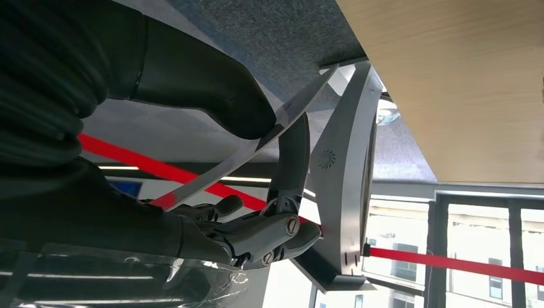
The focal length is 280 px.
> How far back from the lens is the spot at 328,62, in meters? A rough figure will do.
Estimated at 1.44 m.
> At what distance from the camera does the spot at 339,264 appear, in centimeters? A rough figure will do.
That's 109 cm.
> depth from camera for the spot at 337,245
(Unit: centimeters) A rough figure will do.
Somewhere near 112 cm.
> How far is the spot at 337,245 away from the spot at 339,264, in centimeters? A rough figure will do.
Roughly 7 cm in a straight line.
